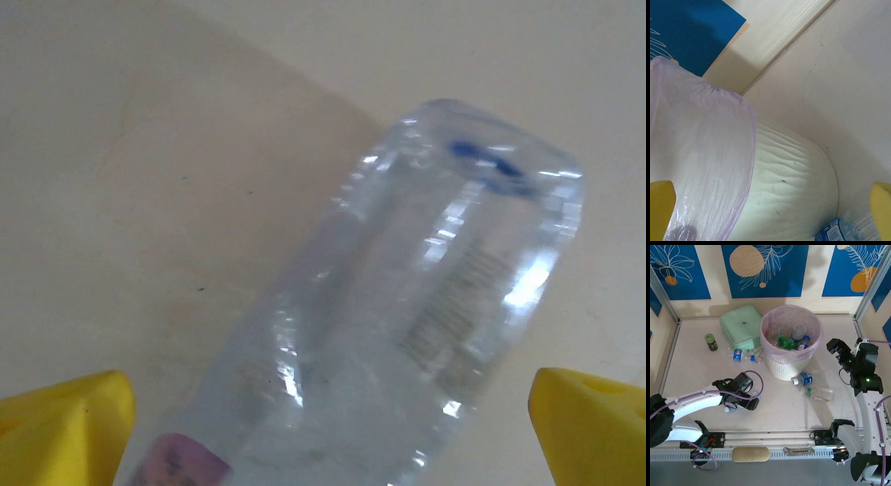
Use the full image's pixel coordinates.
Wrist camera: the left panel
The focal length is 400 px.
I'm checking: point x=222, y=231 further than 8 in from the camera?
Nope
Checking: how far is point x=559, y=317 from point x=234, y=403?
Going straight from point x=559, y=317 to point x=234, y=403 covers 4.2 in.
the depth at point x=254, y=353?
From the lens, point x=254, y=353 is about 4.8 in away.
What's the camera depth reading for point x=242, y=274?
Point x=242, y=274 has a depth from the camera of 4.7 in.
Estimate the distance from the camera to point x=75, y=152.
The image puts point x=75, y=152 at a depth of 4.5 in.
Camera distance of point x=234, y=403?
The camera is separated from point x=234, y=403 by 4.8 in.
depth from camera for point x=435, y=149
The distance from the camera to point x=435, y=149 is 4.7 in.
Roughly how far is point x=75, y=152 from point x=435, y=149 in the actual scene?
The vector from point x=75, y=152 to point x=435, y=149 has a length of 4.2 in.
